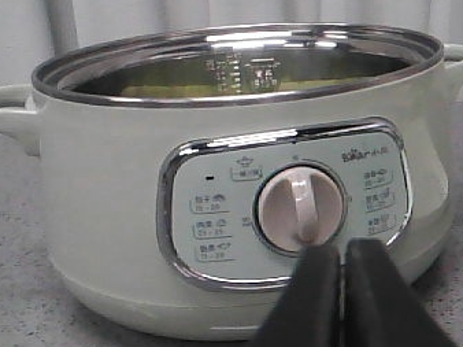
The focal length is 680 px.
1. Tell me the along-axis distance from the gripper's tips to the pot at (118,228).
176mm
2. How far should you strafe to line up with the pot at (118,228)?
left by 97mm
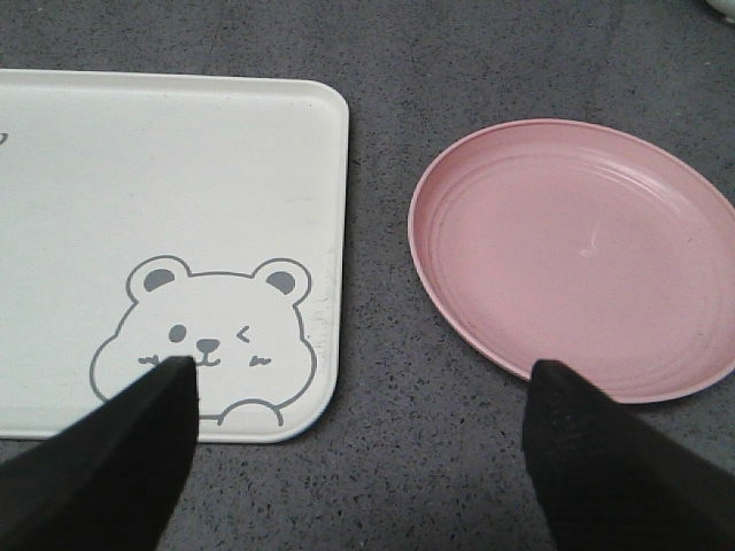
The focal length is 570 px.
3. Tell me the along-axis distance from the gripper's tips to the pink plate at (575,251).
223mm
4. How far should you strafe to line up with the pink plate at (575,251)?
right by 130mm
